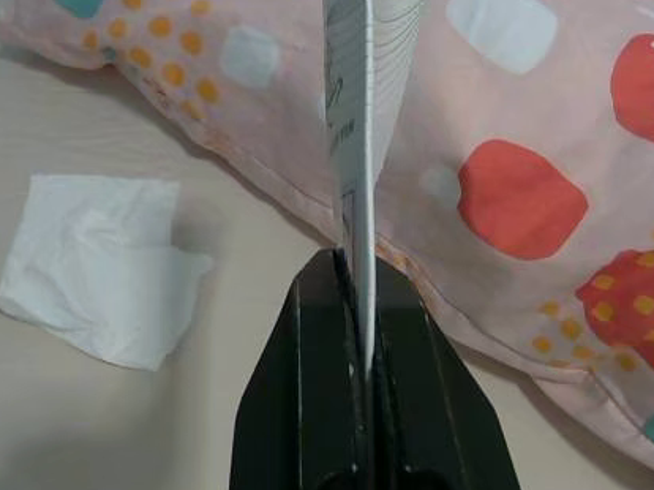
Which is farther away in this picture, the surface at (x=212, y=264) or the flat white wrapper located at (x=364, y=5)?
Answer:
surface at (x=212, y=264)
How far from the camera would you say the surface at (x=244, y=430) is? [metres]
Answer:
0.072
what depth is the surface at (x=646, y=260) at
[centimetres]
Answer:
29.5
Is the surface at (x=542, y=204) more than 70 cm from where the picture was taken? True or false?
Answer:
false
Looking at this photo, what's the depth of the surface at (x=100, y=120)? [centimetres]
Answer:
44.5
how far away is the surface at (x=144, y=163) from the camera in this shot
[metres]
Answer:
0.424
